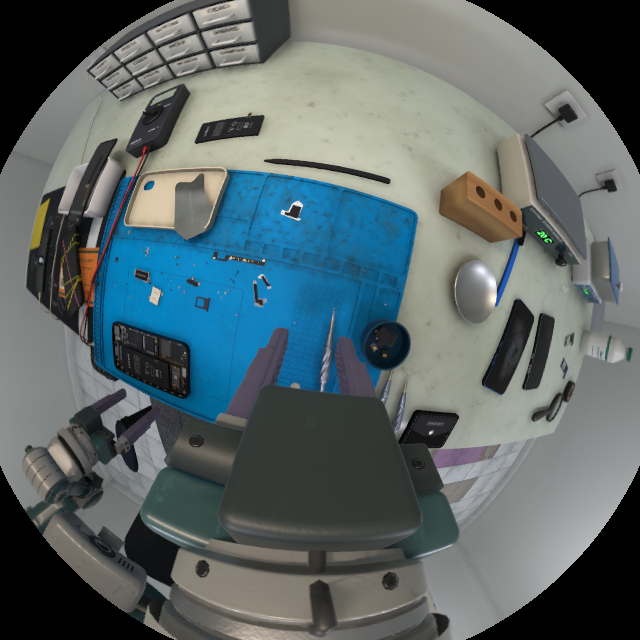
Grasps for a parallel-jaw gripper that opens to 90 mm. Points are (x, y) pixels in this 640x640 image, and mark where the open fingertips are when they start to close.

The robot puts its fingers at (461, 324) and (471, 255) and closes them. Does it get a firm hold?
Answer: Yes

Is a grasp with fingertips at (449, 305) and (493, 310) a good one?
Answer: Yes

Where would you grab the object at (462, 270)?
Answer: [[472, 256], [472, 326]]

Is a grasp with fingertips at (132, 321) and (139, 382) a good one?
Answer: Yes

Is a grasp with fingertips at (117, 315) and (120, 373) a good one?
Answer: No

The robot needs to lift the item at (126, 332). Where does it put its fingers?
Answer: [[146, 325], [148, 387]]

